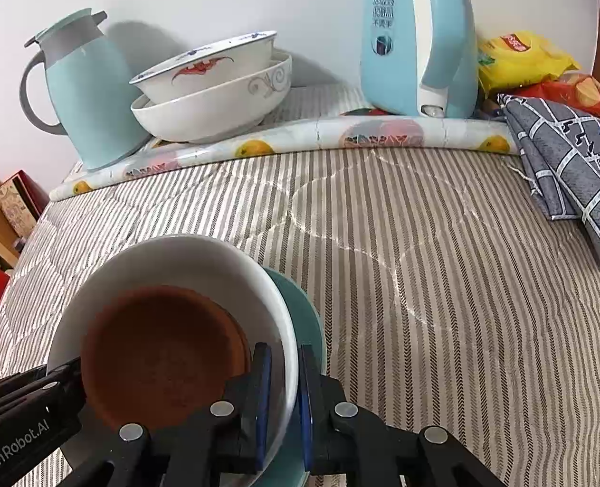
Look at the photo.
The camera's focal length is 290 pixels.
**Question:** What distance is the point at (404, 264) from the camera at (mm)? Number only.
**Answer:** 190

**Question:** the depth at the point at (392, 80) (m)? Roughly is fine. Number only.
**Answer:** 0.27

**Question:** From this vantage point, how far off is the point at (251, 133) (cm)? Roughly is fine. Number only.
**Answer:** 28

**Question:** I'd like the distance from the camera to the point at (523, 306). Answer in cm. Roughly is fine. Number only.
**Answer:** 16

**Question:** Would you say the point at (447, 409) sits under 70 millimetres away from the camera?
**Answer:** no

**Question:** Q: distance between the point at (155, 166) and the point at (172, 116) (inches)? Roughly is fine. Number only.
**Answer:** 3

